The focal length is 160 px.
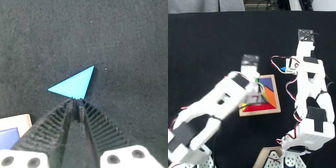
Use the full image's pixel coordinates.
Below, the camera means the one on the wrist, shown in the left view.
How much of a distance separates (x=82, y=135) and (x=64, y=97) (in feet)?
0.14

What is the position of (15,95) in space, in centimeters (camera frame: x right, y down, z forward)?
(-6.8, 1.2, 16.1)

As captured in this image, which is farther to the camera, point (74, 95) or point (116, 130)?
point (74, 95)

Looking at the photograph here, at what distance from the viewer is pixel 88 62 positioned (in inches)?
6.05

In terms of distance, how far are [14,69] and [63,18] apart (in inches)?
2.70

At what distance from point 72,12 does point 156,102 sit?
118 mm

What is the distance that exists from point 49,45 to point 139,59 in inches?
3.45

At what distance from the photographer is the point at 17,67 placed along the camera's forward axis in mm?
159

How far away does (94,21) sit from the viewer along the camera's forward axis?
0.15 m

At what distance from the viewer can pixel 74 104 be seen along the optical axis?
0.12 metres

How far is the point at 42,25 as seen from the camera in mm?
154

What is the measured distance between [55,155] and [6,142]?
9.8 centimetres

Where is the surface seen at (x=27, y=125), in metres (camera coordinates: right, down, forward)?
(-0.054, 0.039, 0.154)

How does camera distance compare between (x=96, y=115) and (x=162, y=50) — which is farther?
(x=162, y=50)

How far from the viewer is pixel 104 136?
0.09 m

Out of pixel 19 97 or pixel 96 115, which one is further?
pixel 19 97

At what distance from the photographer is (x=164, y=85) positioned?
150 mm

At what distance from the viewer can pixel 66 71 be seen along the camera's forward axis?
15.6 centimetres

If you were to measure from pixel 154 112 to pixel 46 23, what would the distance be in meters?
0.13

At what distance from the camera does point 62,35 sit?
0.504 feet

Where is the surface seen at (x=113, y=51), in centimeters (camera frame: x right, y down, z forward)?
(2.8, -3.1, 15.1)
